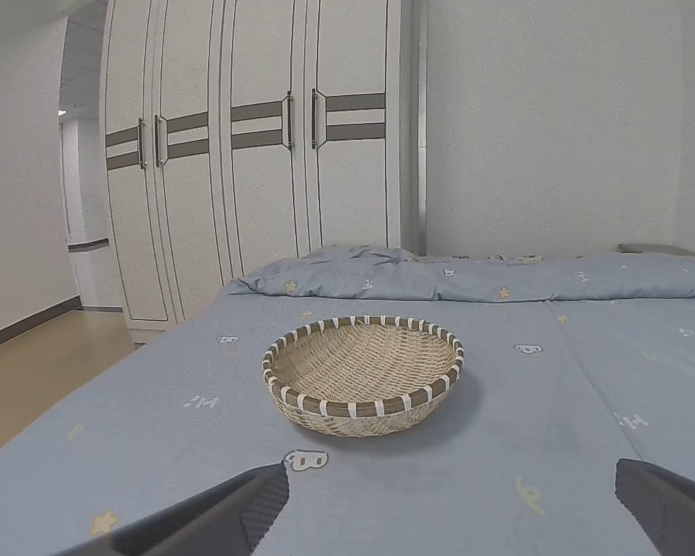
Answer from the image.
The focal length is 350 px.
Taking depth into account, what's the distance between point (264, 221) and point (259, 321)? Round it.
0.8 meters
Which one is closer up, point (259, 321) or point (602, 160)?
Point (259, 321)
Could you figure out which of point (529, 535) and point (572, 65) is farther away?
Point (572, 65)
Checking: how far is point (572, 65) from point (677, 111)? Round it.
0.7 meters
